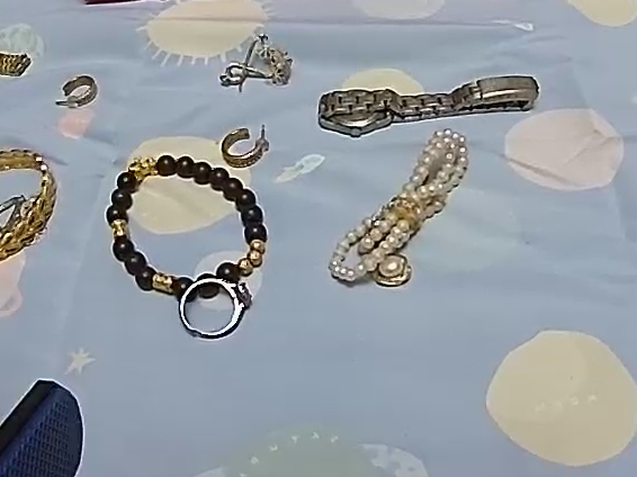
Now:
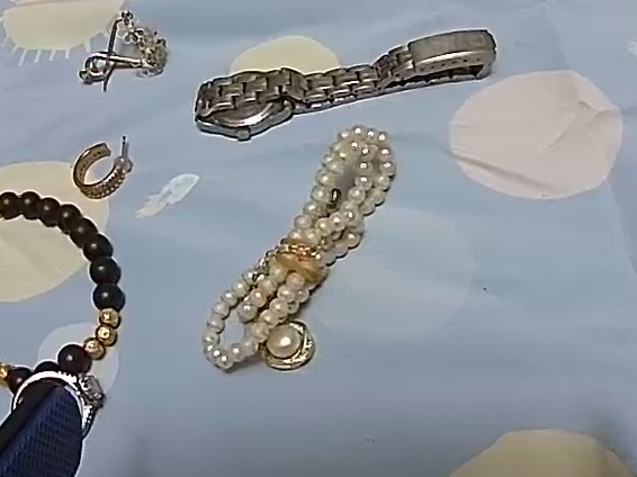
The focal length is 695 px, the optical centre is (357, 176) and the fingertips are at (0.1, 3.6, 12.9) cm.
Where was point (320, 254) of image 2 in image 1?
[419, 210]
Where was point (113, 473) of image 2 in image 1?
[259, 351]
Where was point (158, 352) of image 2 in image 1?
[293, 271]
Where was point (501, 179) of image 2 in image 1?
[538, 175]
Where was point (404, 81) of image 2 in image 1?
[472, 107]
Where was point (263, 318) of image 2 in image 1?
[379, 249]
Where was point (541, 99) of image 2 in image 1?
[568, 126]
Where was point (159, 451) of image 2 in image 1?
[295, 337]
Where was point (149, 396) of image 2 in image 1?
[288, 299]
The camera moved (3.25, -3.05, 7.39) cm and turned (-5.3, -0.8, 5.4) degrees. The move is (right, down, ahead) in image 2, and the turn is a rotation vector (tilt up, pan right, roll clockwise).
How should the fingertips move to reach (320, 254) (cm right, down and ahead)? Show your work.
Same point in image 1: (419, 210)
Lens distortion: small
Corrected for the turn = (419, 210) rotated by (5.3, 0.8, -5.4) degrees = (429, 139)
Shift in y = 139 - 254 = -115 px
Pixels from centre = 139 - 176 = -37 px
Depth = (focal length * move down - pixels from centre * move ahead) / shift = (695 * (-3.05) - (-37) * 7.39) / (-115) = (-2119.75 - (-273.43)) / (-115) = -1846.32 / (-115) = 16.1 cm
Right of the camera = (x - centre x) * depth / focal length = (320 - 357) * 16.1 / 695 = -0.9 cm
Down from the camera = (y - centre y) * depth / focal length = (254 - 176) * 16.1 / 695 = 1.8 cm
From the fingertips = (right, down, depth) - fingertips = (-0.9, 1.8, 16.1) - (0.1, 3.6, 12.9) = (-1.0, -1.8, 3.2) cm
Is that point where the fingertips would close? no
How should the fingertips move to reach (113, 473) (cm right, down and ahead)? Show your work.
Same point in image 1: (259, 351)
Lens distortion: too large to triangulate
Depth: about 14.3 cm
Right of the camera: about -5.7 cm
Down from the camera: about 6.9 cm
From the fingertips = (right, down, depth) - fingertips = (-5.7, 6.9, 14.3) - (0.1, 3.6, 12.9) = (-5.8, 3.3, 1.4) cm
Is that point where the fingertips would close? no
